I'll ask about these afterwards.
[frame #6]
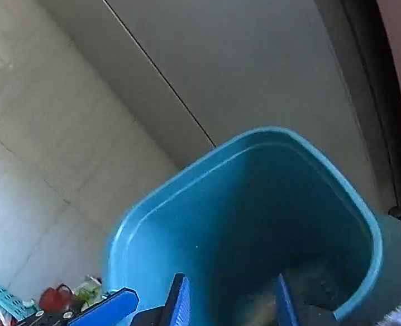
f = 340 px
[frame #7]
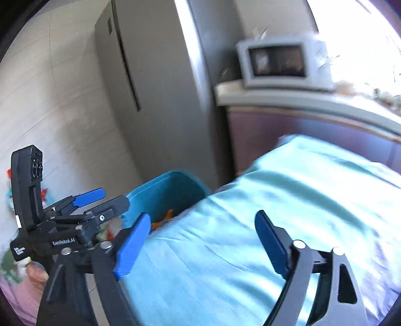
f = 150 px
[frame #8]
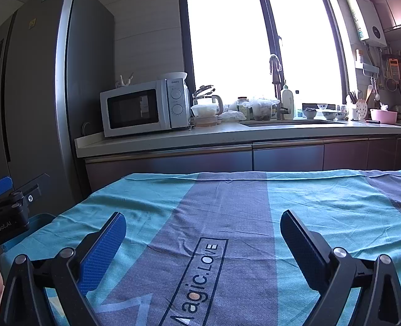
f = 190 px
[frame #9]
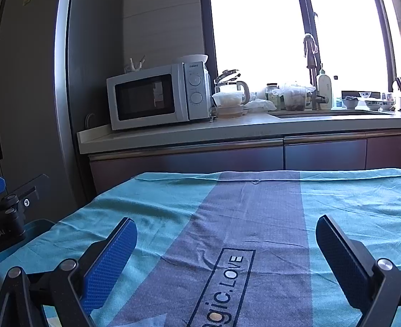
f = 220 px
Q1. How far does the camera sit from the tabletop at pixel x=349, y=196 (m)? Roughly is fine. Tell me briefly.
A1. Close to 0.30 m.

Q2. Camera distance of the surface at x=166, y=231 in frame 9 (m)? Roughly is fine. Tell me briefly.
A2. It's 0.30 m away.

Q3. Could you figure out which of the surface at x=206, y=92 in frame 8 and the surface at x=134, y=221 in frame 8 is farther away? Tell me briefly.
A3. It's the surface at x=206, y=92 in frame 8.

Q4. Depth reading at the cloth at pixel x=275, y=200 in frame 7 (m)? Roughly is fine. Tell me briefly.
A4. About 0.20 m.

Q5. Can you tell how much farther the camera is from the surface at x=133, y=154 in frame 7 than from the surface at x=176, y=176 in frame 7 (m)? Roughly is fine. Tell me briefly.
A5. About 0.85 m further away.

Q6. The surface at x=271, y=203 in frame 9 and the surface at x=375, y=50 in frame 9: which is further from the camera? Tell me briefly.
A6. The surface at x=375, y=50 in frame 9, I'd say.

